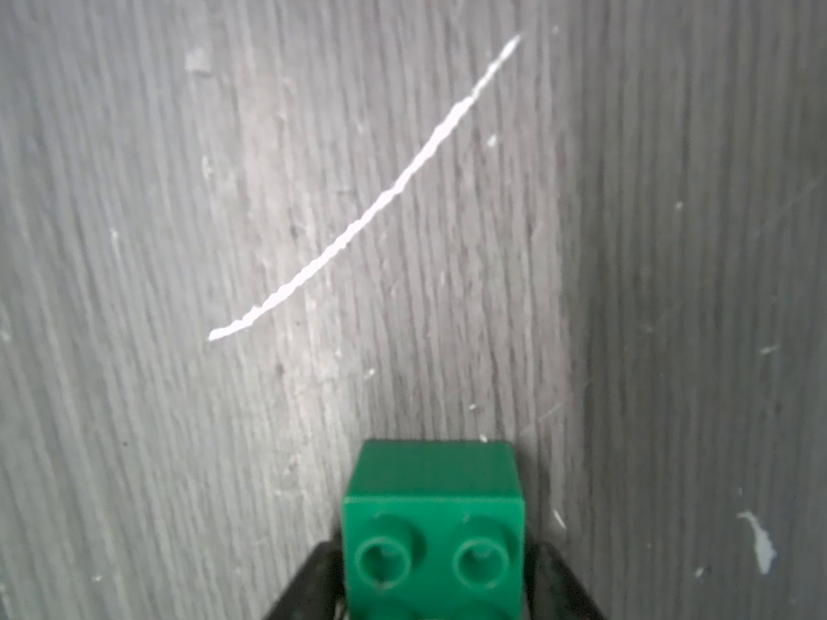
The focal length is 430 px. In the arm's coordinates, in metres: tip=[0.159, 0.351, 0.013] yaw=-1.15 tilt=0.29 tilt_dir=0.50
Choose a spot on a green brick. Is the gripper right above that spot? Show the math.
Green brick: at (433, 495)
Where the gripper would land: (445, 563)
Offset right in the picture ≈ -0.002 m
Offset up in the picture ≈ 0.025 m
Picture right, in the arm's axes = (cos(yaw), sin(yaw)) = (cos(-1.15), sin(-1.15)) = (0.408, -0.913)
Picture up, in the arm's axes = (-sin(yaw), cos(yaw)) = (0.913, 0.408)
Move = offset right × picture right + offset up × picture up = -0.002 × (0.408, -0.913) + 0.025 × (0.913, 0.408) = (0.022, 0.012) m
New position = tip + move = (0.159, 0.351) + (0.022, 0.012) = (0.181, 0.363) m
Length of the move = √(0.022² + 0.012²) = 0.025 m
Lined up (within 0.02 m)? 0.025 ≥ 0.02, so no
